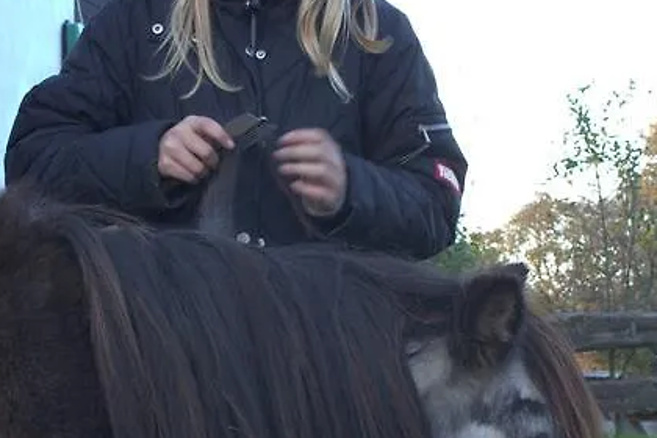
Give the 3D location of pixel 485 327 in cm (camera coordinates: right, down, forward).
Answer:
(29, 20, 263)

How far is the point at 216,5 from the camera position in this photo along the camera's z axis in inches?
119

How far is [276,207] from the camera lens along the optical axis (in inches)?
118

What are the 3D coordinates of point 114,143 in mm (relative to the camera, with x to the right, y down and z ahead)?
(-423, -150, 2821)

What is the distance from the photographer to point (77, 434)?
2.36 meters

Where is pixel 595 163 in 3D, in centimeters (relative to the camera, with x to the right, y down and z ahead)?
(344, -72, 1830)

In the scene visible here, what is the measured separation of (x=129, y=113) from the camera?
3067 millimetres

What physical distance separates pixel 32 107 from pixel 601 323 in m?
10.3

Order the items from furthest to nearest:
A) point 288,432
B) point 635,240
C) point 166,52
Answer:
1. point 635,240
2. point 166,52
3. point 288,432

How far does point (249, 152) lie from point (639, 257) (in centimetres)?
1660

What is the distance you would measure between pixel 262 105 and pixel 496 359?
0.75 meters

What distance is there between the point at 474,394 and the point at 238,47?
901 mm

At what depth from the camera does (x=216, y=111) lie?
9.80 ft

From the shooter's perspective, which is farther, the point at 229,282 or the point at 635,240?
the point at 635,240

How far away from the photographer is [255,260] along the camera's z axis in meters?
2.68

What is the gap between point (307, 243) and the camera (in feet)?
9.48

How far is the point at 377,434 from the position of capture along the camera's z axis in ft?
8.44

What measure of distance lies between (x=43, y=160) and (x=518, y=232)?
17392 millimetres

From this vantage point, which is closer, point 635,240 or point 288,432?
point 288,432

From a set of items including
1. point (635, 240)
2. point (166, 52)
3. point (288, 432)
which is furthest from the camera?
point (635, 240)

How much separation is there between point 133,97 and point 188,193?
28 centimetres

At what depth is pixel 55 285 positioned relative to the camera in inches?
97.9

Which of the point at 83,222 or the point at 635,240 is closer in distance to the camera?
the point at 83,222
